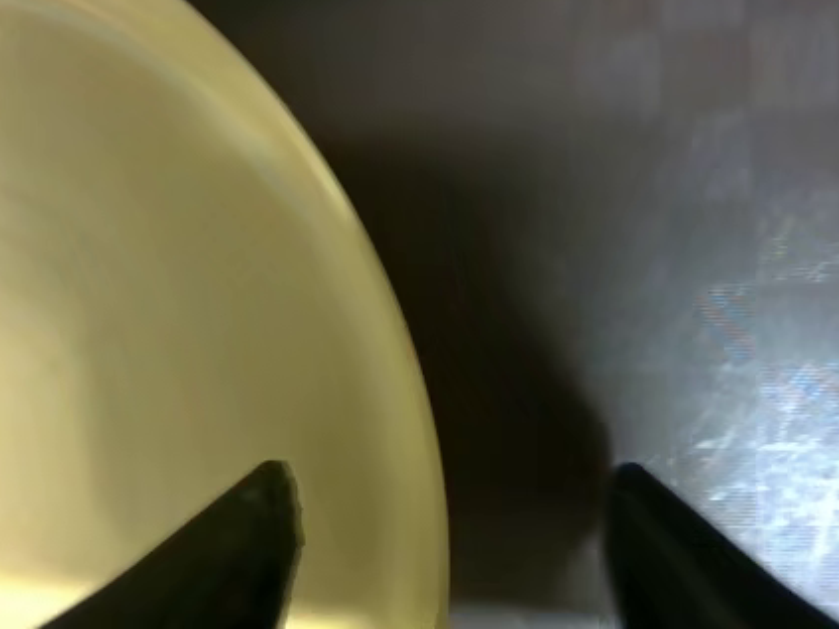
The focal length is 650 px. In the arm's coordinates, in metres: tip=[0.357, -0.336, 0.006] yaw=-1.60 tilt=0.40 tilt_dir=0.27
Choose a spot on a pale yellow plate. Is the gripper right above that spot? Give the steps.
Pale yellow plate: pixel (106, 324)
Spot straight below the gripper: (444, 477)
Gap right in the image ≈ -0.057 m
Gap up in the image ≈ 0.024 m
Image right, in the arm's axes = (cos(yaw), sin(yaw)) = (cos(-1.60), sin(-1.60)) = (-0.029, -1.000)
Image up, in the arm's axes = (-sin(yaw), cos(yaw)) = (1.000, -0.029)
Move = gap right · image right + gap up · image up = -0.057 · (-0.029, -1.000) + 0.024 · (1.000, -0.029) = (0.026, 0.056) m
Target = tip + move = (0.357, -0.336) + (0.026, 0.056) = (0.383, -0.280) m
Distance to move = √(0.026² + 0.056²) = 0.062 m
Lined up (within 0.02 m)? 0.062 ≥ 0.02, so no
